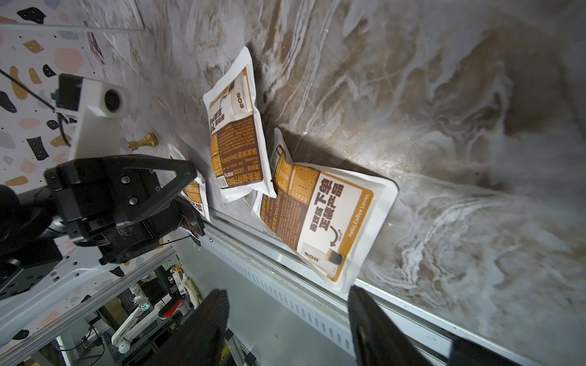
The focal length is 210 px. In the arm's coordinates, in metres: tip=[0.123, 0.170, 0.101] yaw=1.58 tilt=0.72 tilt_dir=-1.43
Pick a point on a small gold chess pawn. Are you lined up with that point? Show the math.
Small gold chess pawn: pixel (149, 140)
Where the gripper would land, going straight down: (365, 210)
Offset right in the image ≈ -0.433 m
Offset up in the image ≈ -0.058 m (as if seen from straight overhead; perspective puts the point's pixel above the landing spot)
Image right, in the arm's axes = (cos(yaw), sin(yaw)) = (cos(1.58), sin(1.58)) = (-0.009, 1.000)
Image up, in the arm's axes = (-sin(yaw), cos(yaw)) = (-1.000, -0.009)
Move = offset right * image right + offset up * image up = -0.433 * (-0.009, 1.000) + (-0.058) * (-1.000, -0.009) = (0.062, -0.432) m
New position = tip + move = (0.123, 0.170) + (0.062, -0.432) = (0.185, -0.262) m
Distance to move = sqrt(0.062^2 + (-0.432)^2) = 0.436 m
Lined up (within 0.02 m)? 0.436 >= 0.02, so no
